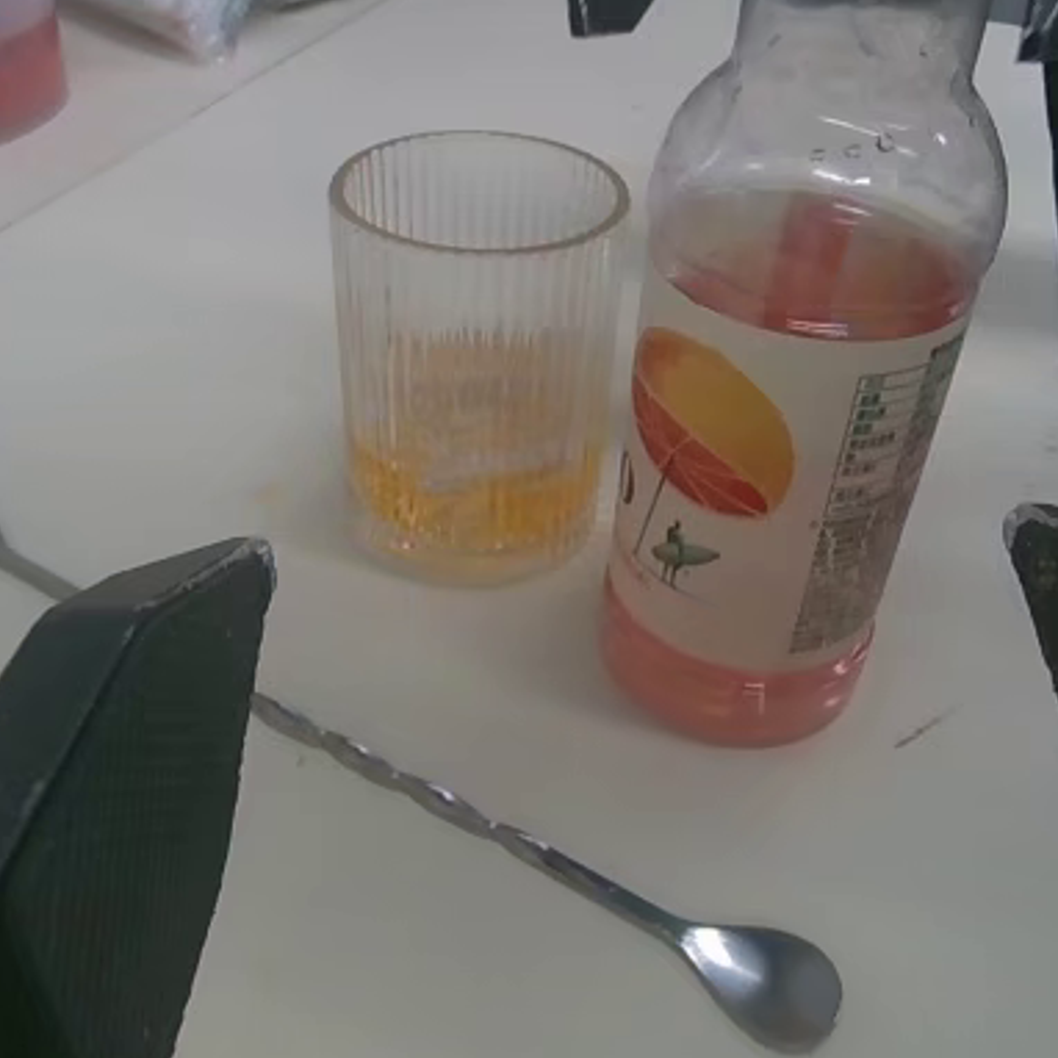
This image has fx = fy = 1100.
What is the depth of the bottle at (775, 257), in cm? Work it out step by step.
True span ~ 5.6 cm
Edge pixels: (649, 243), (979, 280)
Span in pixels = sqrt((979 - 649)**2 + (280 - 243)**2) = 332 px
Depth = focal length * true span / span in pixels = 1100 * 5.6 / 332 = 18.6 cm
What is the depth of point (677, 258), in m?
0.192
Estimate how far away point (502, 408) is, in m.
0.244
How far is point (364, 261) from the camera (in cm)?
23.2
